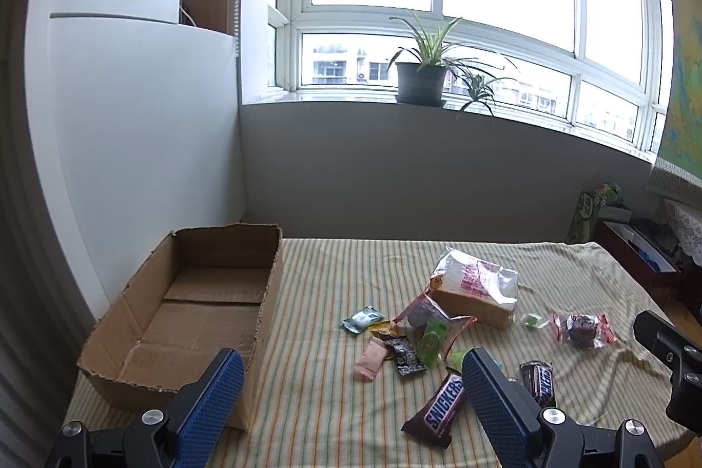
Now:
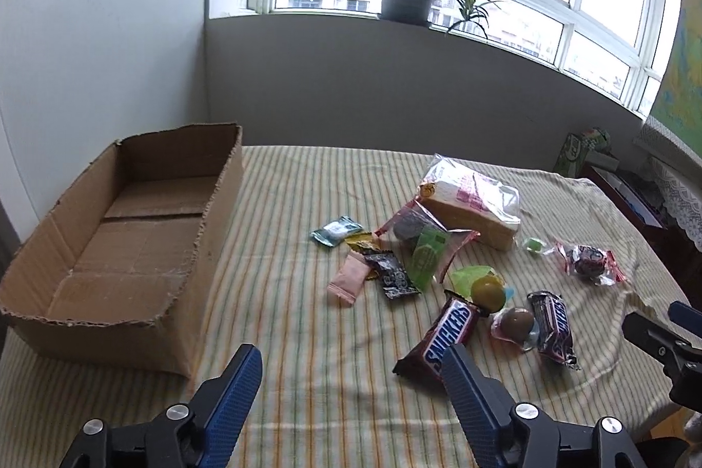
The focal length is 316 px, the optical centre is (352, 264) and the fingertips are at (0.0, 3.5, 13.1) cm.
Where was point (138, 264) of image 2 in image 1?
[200, 342]
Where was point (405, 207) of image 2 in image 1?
[417, 298]
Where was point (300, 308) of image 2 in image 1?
[332, 383]
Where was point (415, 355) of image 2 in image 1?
[419, 418]
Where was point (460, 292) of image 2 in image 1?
[458, 368]
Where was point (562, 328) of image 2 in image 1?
[545, 392]
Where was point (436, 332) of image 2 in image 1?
[435, 400]
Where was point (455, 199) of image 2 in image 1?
[460, 288]
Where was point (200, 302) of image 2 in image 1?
[256, 377]
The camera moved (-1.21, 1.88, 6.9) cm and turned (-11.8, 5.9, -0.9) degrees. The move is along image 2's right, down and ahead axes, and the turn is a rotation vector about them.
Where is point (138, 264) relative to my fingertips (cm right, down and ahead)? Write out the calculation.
Same point in image 1: (200, 342)
Lens distortion: too large to triangulate
Depth by eye ~ 22.1 cm
Right of the camera ~ -17.9 cm
Down from the camera ~ -0.1 cm
Offset = (right, down, depth) - fingertips = (-17.9, -0.1, 22.1) - (0.0, 3.5, 13.1) = (-17.9, -3.6, 9.0) cm
Would the fingertips close on that exact spot? no
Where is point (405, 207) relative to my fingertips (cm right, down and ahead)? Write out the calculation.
Same point in image 1: (417, 298)
Lens distortion: too large to triangulate
Depth by eye ~ 26.5 cm
Right of the camera ~ 4.5 cm
Down from the camera ~ -5.0 cm
Offset = (right, down, depth) - fingertips = (4.5, -5.0, 26.5) - (0.0, 3.5, 13.1) = (4.5, -8.5, 13.4) cm
Would the fingertips close on that exact spot? no
